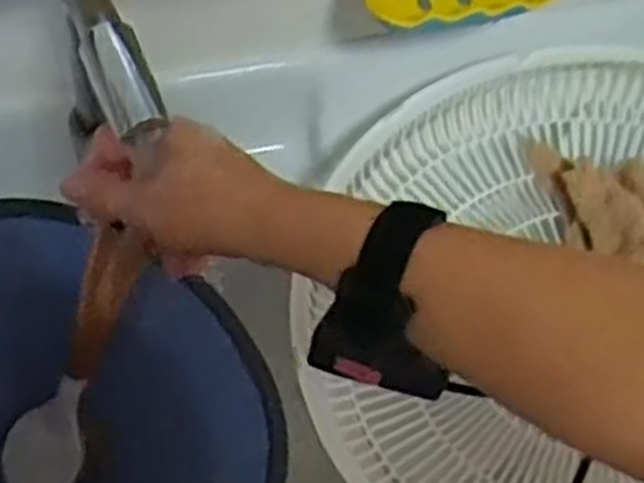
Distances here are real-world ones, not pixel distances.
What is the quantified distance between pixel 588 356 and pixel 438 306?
0.212ft

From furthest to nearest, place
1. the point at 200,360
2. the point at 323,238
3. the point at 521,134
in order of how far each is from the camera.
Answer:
the point at 521,134 > the point at 200,360 > the point at 323,238

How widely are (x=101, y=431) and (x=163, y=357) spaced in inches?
2.84

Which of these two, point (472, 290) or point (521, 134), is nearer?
point (472, 290)

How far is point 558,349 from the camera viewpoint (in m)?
0.37

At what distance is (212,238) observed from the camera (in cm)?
42.9

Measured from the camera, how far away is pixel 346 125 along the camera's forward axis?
28.63 inches

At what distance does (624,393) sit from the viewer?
1.166 feet

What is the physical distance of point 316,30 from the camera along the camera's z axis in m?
0.68

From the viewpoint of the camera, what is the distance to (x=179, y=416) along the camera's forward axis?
55.9 cm

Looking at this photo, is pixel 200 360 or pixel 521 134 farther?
pixel 521 134

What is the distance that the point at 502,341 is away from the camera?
1.250 feet

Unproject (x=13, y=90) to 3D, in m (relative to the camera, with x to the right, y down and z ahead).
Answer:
(-0.220, -0.107, 0.638)

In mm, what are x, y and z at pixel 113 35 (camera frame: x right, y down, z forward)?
(-104, -101, 451)

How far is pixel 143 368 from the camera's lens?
1.853 feet

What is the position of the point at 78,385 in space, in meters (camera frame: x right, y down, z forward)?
(-0.156, 0.092, 0.563)

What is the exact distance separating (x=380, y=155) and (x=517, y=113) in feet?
0.34

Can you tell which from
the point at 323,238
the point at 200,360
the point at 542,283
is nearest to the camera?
the point at 542,283

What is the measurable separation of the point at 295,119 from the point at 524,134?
0.557 ft

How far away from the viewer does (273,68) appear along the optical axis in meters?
0.70

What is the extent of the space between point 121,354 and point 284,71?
0.850ft

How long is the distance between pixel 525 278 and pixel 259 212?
12.2 centimetres
